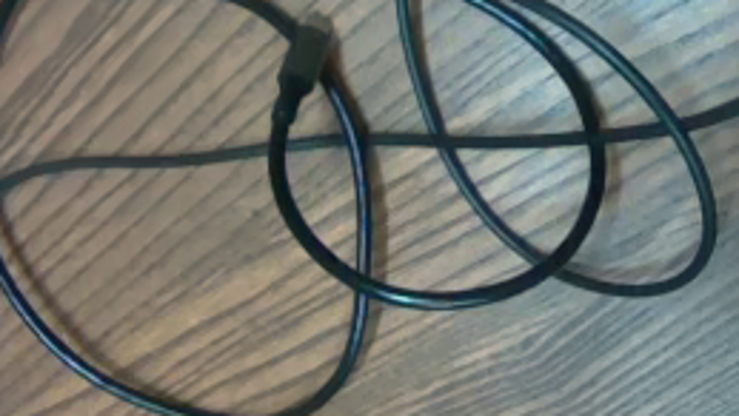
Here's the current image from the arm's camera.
I'd like the distance from the camera to the surface at column 360, row 329. [millimeters] Just the number.

316

I'd like the distance from the camera to the surface at column 24, row 129. [millimeters] Just the number.

356

I'd like the distance from the camera to the surface at column 75, row 243. [millimeters] Just the number.

358

I'd like the distance from the camera to the surface at column 495, row 363. [millimeters] Just the number.

303

I'd like the distance from the camera to the surface at column 229, row 92. [millimeters] Just the number.

321

I'd like the distance from the camera to the surface at column 12, row 243. [millimeters] Just the number.

369

Please tell me the depth of the surface at column 192, row 323 as seen from the camera. [millimeters] Just the number.

345

How distant is the surface at column 495, row 363 from the surface at column 192, row 323? [millimeters] Just the number.

111

